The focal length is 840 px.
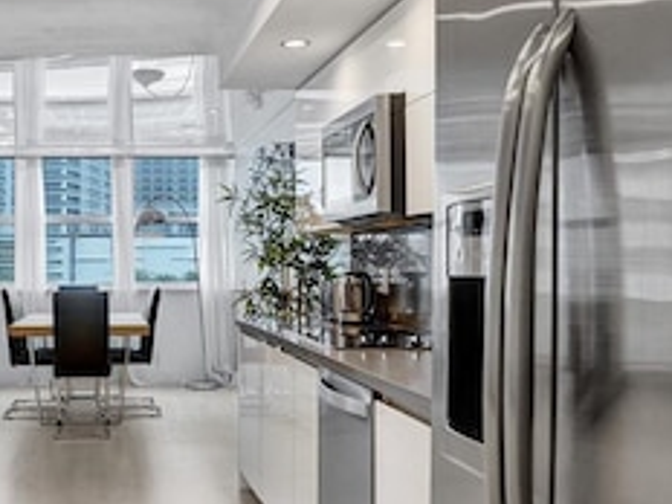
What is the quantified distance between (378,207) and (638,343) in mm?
2586

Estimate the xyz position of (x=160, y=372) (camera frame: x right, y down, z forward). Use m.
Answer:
(-1.81, 1.24, 8.55)

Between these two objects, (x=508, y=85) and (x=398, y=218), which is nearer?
(x=508, y=85)

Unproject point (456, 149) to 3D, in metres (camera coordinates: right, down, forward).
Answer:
(0.17, -0.16, 1.38)

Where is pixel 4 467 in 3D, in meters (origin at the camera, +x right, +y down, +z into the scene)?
(-1.96, 1.30, 4.73)

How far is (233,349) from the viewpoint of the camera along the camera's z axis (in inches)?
338

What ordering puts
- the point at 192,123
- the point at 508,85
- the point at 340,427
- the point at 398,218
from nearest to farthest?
the point at 508,85
the point at 340,427
the point at 398,218
the point at 192,123

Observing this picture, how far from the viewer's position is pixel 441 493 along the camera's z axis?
4.84 ft

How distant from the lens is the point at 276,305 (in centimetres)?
498

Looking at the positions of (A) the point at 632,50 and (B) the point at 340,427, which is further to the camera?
(B) the point at 340,427

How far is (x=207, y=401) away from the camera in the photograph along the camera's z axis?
7534mm

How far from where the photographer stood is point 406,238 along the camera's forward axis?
3.96 m

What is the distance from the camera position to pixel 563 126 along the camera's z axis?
1.03 metres

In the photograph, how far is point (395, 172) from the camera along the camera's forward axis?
11.4ft

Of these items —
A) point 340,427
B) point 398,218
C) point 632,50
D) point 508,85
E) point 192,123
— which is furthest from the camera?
point 192,123

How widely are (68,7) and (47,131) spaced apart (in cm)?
393

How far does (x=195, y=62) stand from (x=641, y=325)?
8110 mm

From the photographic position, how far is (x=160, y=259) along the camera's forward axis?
28.9 ft

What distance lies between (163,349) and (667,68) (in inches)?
318

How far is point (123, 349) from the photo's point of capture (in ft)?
23.5

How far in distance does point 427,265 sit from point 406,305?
0.29 m

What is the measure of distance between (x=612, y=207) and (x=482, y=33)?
0.42m
